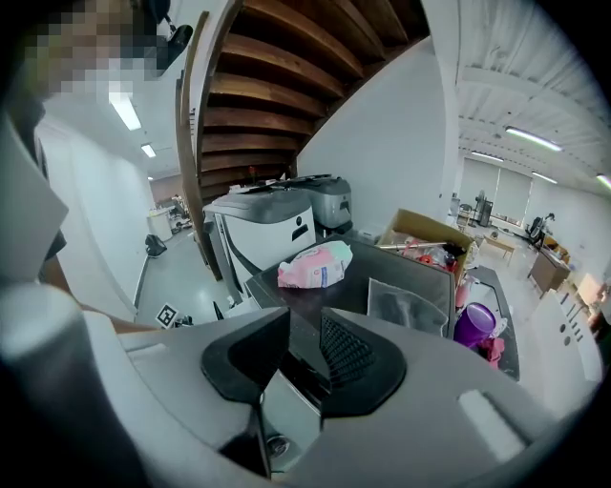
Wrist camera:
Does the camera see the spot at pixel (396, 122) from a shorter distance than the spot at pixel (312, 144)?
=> yes
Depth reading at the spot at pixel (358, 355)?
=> 65 mm
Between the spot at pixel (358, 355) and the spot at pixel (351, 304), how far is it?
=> 342 mm
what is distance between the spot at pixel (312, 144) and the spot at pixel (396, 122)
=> 965 mm
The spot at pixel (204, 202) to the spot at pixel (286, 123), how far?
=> 1441 mm
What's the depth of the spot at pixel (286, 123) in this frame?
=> 1201 mm
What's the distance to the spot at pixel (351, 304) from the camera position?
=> 371 mm
